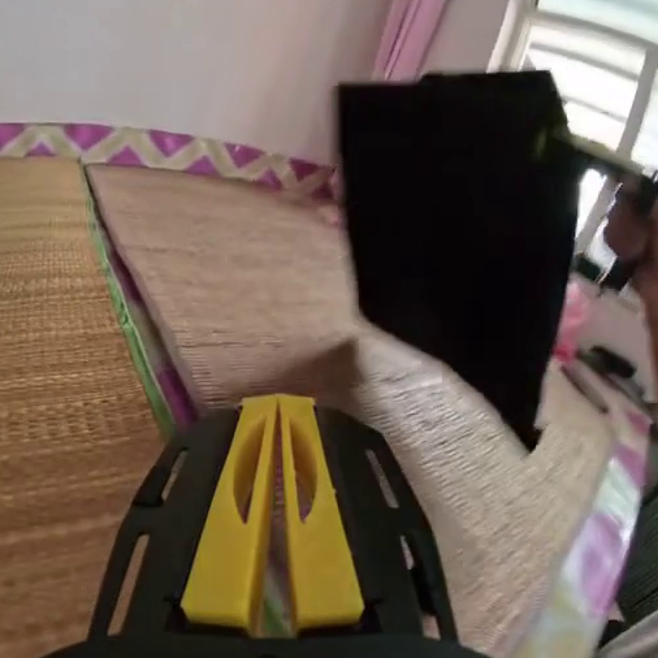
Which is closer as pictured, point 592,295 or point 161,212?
point 161,212

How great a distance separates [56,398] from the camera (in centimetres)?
32.1

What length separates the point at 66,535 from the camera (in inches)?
8.26

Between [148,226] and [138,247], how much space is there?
0.207 metres

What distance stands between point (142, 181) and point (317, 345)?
4.468 feet

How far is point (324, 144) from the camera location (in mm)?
2583

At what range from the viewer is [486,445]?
58.7 centimetres

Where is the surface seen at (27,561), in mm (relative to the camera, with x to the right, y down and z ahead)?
(-224, 166, 175)

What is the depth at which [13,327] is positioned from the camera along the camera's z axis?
38.6 centimetres

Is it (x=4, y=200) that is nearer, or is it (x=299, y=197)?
(x=4, y=200)

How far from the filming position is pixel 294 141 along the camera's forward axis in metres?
2.436

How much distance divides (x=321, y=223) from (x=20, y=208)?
1.304 m

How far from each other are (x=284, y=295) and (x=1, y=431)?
0.621 metres

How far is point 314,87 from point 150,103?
109.8 cm

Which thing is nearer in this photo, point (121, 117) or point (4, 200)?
point (4, 200)

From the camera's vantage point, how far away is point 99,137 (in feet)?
5.440

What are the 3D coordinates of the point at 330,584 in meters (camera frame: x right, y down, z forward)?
(0.002, 0.049, 0.060)

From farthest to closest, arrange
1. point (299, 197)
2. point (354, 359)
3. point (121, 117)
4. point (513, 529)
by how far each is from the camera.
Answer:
point (299, 197) > point (121, 117) > point (354, 359) > point (513, 529)

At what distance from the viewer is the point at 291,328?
0.689 m

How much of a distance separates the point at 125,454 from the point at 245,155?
7.785ft

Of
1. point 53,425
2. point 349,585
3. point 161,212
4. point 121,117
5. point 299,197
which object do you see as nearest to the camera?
point 349,585

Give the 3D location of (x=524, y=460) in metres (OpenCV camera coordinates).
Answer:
(0.364, 0.222, 0.595)

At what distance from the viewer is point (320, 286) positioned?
0.961 metres
